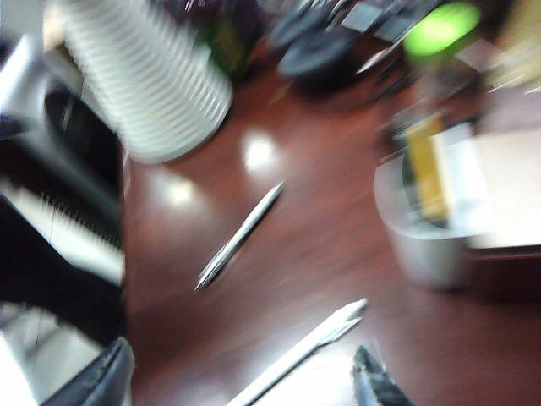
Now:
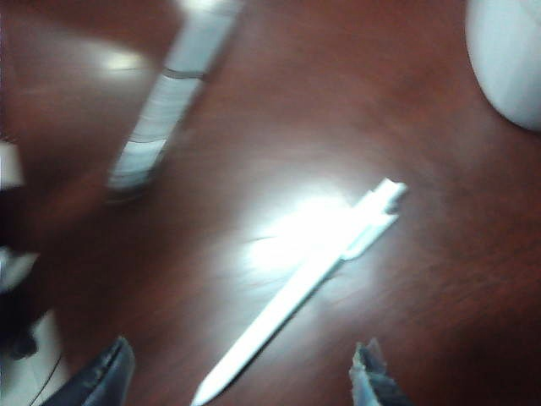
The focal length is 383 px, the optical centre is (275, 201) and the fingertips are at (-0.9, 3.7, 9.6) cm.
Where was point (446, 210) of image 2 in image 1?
[391, 319]
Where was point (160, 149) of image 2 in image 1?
[227, 259]
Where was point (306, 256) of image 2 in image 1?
[301, 338]
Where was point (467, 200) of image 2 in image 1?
[402, 317]
